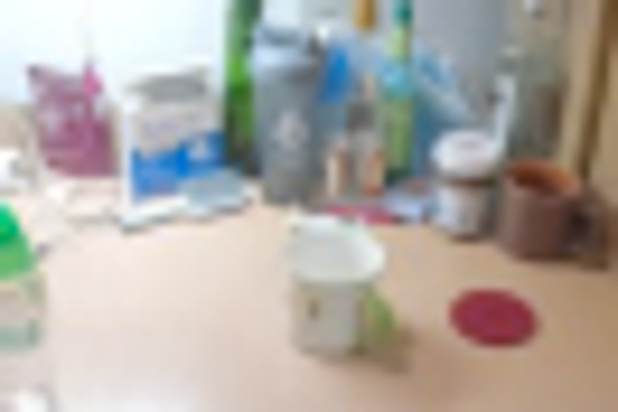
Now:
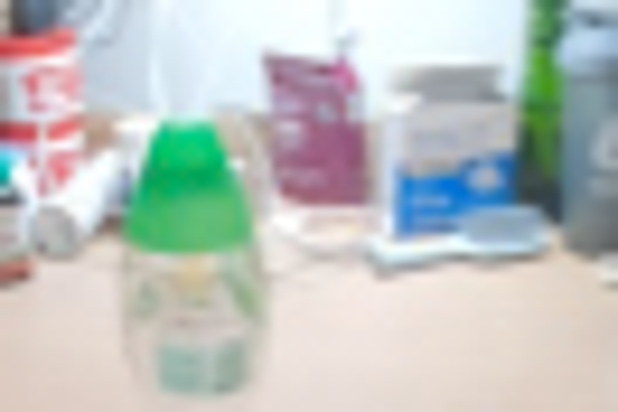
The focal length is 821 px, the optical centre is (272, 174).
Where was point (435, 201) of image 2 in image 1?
[162, 172]
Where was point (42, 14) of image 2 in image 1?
out of view
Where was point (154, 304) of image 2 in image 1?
out of view
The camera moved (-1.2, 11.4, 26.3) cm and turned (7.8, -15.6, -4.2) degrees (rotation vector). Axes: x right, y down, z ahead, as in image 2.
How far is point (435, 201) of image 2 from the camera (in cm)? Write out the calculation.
Same point in image 1: (162, 172)
Lens distortion: small
Without the rotation = (162, 172) rotated by (-7.8, 15.6, 4.2) degrees = (383, 285)
Parallax in y = 285 − 201 = 84 px
Pixels from centre = 285 − 174 = 111 px
Depth = (focal length × move down − pixels from centre × move ahead) ÷ parallax = (821 × 11.4 − 111 × 26.3) ÷ 84 = (9359.4 − 2919.3) ÷ 84 = 6440.1 ÷ 84 = 76.7 cm
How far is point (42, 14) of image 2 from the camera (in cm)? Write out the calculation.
Same point in image 1: out of view, so can't triangulate
Estimated depth ≈ 82.3 cm
